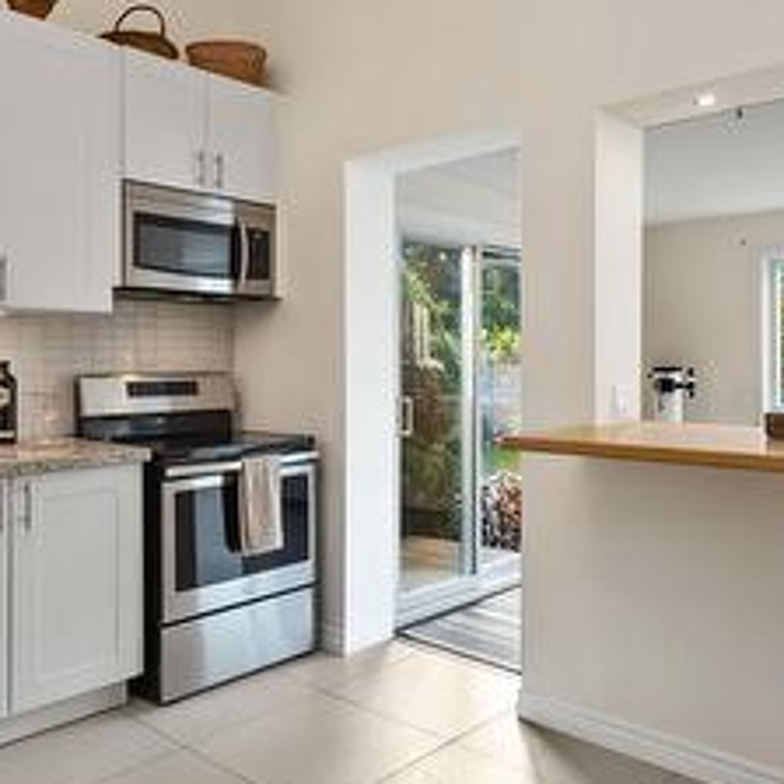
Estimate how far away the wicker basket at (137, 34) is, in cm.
331.4
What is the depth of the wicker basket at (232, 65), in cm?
355.1
